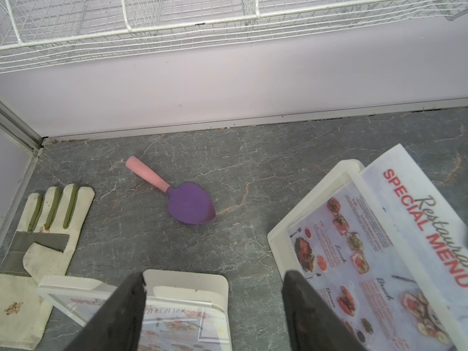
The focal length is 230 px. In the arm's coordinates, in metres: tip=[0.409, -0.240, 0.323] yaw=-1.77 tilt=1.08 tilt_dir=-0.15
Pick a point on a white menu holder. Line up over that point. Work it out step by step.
White menu holder: at (186, 332)
Where the gripper would land: (220, 304)
Error right in the picture ~ -0.036 m
Error up in the picture ~ -0.018 m
Picture right, in the arm's axes = (cos(yaw), sin(yaw)) = (cos(-1.77), sin(-1.77)) = (-0.198, -0.980)
Picture up, in the arm's axes = (-sin(yaw), cos(yaw)) = (0.980, -0.198)
Move = error right * picture right + error up * picture up = -0.036 * (-0.198, -0.980) + (-0.018) * (0.980, -0.198) = (-0.011, 0.039) m
Goal = tip + move = (0.409, -0.240) + (-0.011, 0.039) = (0.398, -0.201) m
Distance to move = sqrt((-0.011)**2 + 0.039**2) = 0.041 m
Lined up to begin with (within 0.02 m)? 0.041 >= 0.02, so no
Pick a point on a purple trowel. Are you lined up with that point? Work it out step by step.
Purple trowel: at (190, 207)
Where the gripper would land: (220, 304)
Error right in the picture ~ -0.061 m
Error up in the picture ~ 0.161 m
Picture right, in the arm's axes = (cos(yaw), sin(yaw)) = (cos(-1.77), sin(-1.77)) = (-0.198, -0.980)
Picture up, in the arm's axes = (-sin(yaw), cos(yaw)) = (0.980, -0.198)
Move = error right * picture right + error up * picture up = -0.061 * (-0.198, -0.980) + 0.161 * (0.980, -0.198) = (0.170, 0.028) m
Goal = tip + move = (0.409, -0.240) + (0.170, 0.028) = (0.579, -0.212) m
Distance to move = sqrt(0.170**2 + 0.028**2) = 0.172 m
Lined up (within 0.02 m)? 0.172 >= 0.02, so no
